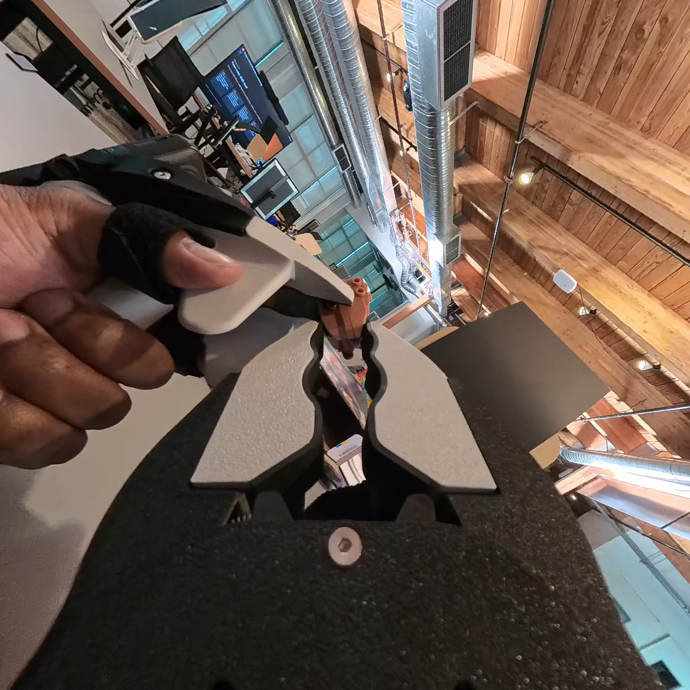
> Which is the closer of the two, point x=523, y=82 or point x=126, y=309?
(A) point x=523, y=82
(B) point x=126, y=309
B
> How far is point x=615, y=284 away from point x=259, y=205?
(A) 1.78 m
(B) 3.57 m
B
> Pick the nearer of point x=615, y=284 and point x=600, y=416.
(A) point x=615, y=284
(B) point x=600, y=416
A
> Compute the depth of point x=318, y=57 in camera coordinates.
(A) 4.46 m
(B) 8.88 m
A
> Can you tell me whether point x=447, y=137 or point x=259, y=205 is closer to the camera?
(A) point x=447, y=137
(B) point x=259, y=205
B
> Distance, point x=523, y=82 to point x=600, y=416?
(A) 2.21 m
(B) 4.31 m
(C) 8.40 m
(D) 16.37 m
B
